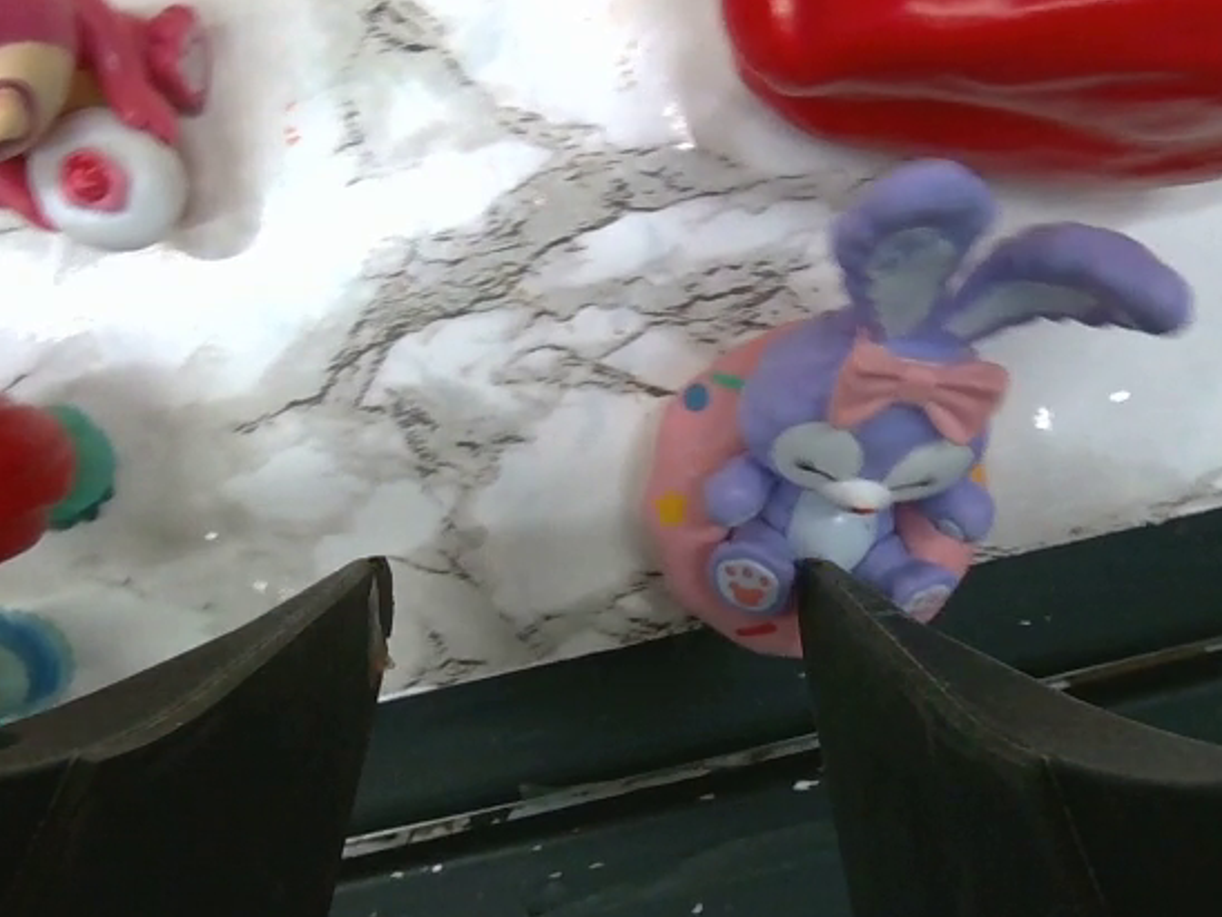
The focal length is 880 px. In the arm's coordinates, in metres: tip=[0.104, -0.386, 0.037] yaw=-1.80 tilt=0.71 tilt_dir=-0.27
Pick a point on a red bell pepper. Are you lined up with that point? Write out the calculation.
Red bell pepper: at (1138, 52)
Where the gripper would land if it went straight down: (593, 548)
Gap right in the image ≈ 0.065 m
Gap up in the image ≈ 0.076 m
Image right, in the arm's axes = (cos(yaw), sin(yaw)) = (cos(-1.80), sin(-1.80)) = (-0.227, -0.974)
Image up, in the arm's axes = (-sin(yaw), cos(yaw)) = (0.974, -0.227)
Move = gap right × image right + gap up × image up = 0.065 × (-0.227, -0.974) + 0.076 × (0.974, -0.227) = (0.059, -0.081) m
Target = tip + move = (0.104, -0.386) + (0.059, -0.081) = (0.163, -0.467) m
Length of the move = √(0.059² + (-0.081)²) = 0.100 m
Lined up (within 0.02 m)? 0.100 ≥ 0.02, so no
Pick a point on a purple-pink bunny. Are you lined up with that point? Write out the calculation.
Purple-pink bunny: at (870, 407)
Where the gripper would land if it went straight down: (593, 548)
Gap right in the image ≈ 0.037 m
Gap up in the image ≈ 0.033 m
Image right, in the arm's axes = (cos(yaw), sin(yaw)) = (cos(-1.80), sin(-1.80)) = (-0.227, -0.974)
Image up, in the arm's axes = (-sin(yaw), cos(yaw)) = (0.974, -0.227)
Move = gap right × image right + gap up × image up = 0.037 × (-0.227, -0.974) + 0.033 × (0.974, -0.227) = (0.024, -0.044) m
Target = tip + move = (0.104, -0.386) + (0.024, -0.044) = (0.128, -0.430) m
Length of the move = √(0.024² + (-0.044)²) = 0.050 m
Lined up (within 0.02 m)? 0.050 ≥ 0.02, so no
